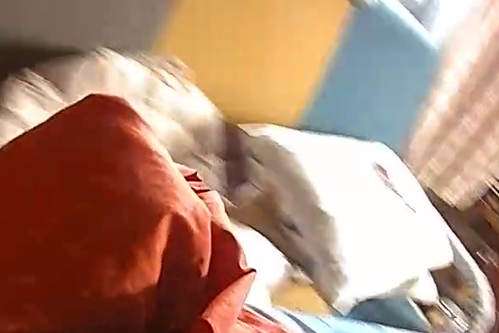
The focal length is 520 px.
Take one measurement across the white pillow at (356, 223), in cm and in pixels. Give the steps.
Actual span ≈ 31.1 cm
Edges: (315, 133), (388, 293)
Apparent span = √((388 − 315)² + (293 − 133)²) = 176 px
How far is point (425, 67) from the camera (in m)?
1.200
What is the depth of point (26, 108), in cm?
65.1
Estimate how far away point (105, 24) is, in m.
0.862
